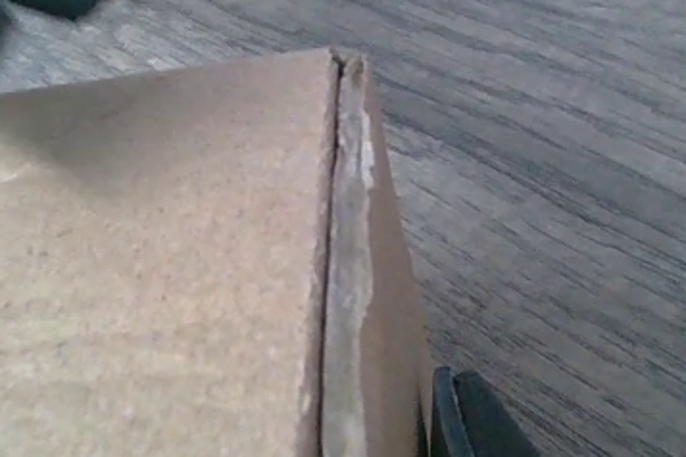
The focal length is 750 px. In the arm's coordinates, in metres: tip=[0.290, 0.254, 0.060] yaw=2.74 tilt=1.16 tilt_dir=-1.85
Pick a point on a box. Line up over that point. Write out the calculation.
Box: at (95, 342)
Where the gripper would land: (396, 416)
Offset right in the image ≈ -0.010 m
Offset up in the image ≈ -0.012 m, ignoring height (the point only appears above the landing spot because of the viewpoint)
Image right, in the arm's axes = (cos(yaw), sin(yaw)) = (cos(2.74), sin(2.74)) = (-0.920, 0.391)
Image up, in the arm's axes = (-sin(yaw), cos(yaw)) = (-0.391, -0.920)
Move = offset right * image right + offset up * image up = -0.010 * (-0.920, 0.391) + (-0.012) * (-0.391, -0.920) = (0.014, 0.007) m
Goal = tip + move = (0.290, 0.254) + (0.014, 0.007) = (0.304, 0.261) m
Distance to move = sqrt(0.014^2 + 0.007^2) = 0.016 m
Lined up before moving (within 0.02 m)? 0.016 < 0.02, so yes
